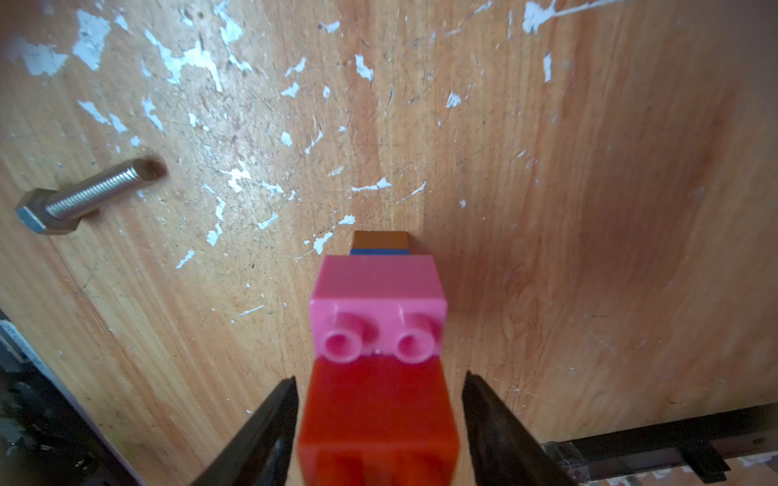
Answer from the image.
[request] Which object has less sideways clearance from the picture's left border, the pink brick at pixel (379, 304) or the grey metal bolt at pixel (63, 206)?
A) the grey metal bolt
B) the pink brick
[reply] A)
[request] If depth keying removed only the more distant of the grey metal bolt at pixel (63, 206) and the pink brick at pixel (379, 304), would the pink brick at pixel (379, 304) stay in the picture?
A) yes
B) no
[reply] A)
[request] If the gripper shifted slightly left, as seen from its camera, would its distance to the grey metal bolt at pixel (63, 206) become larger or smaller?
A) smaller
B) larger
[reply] A)
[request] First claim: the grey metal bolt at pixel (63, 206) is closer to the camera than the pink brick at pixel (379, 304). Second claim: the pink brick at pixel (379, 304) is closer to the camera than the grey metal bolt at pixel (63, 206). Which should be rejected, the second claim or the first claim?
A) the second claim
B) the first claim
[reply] B)
